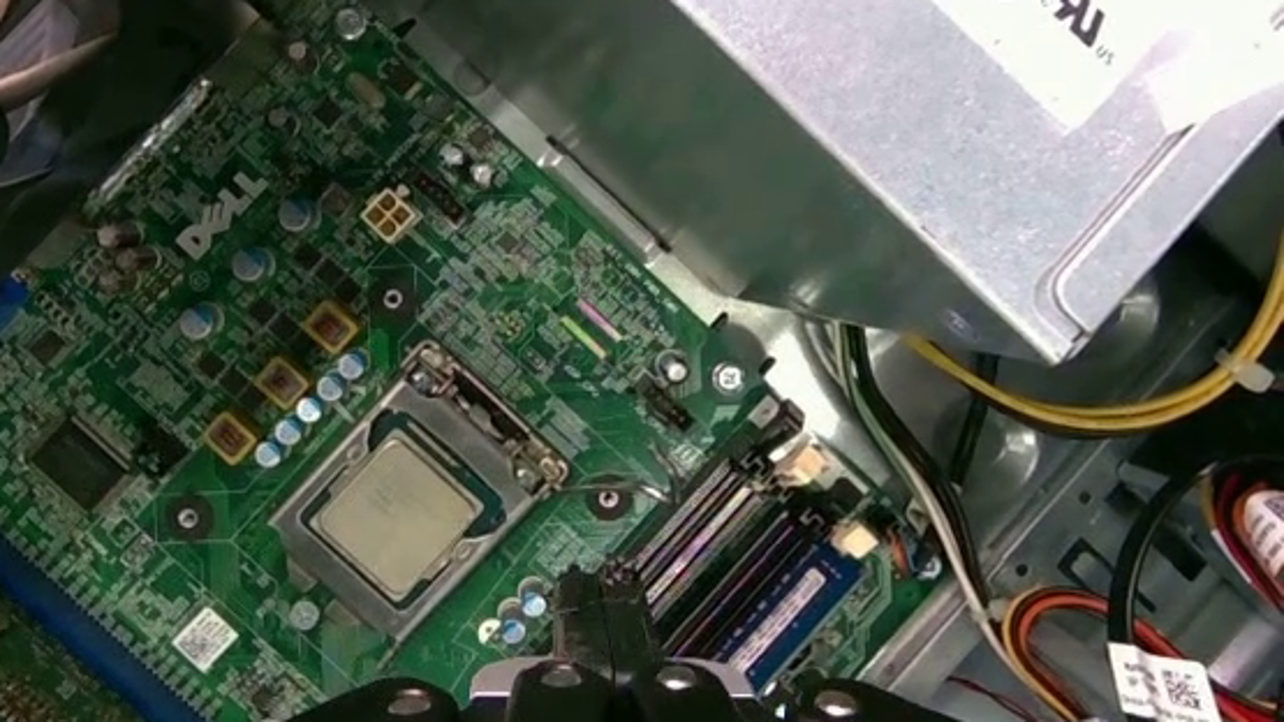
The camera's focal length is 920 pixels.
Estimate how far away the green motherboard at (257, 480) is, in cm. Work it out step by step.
Real size ≈ 16.3 cm
Edges: (96, 640), (556, 184)
Size in pixels = √((556 − 96)² + (640 − 184)²) = 648 px
Distance from the camera = focal length × real size / size in pixels = 920 × 16.3 / 648 = 23.1 cm
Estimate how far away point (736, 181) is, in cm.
13.5
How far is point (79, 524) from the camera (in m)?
0.229
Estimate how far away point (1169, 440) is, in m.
0.239
